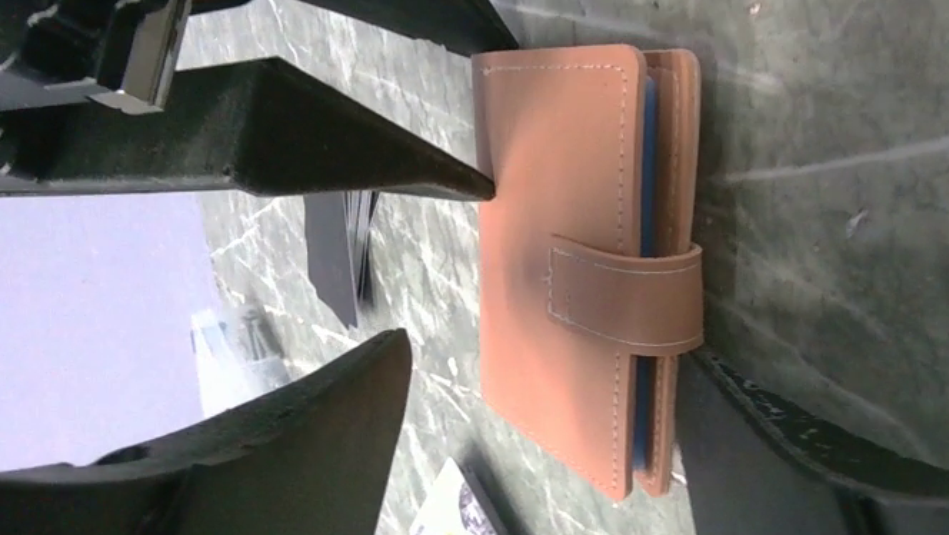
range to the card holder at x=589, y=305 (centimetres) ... 14
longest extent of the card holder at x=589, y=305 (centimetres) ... 10
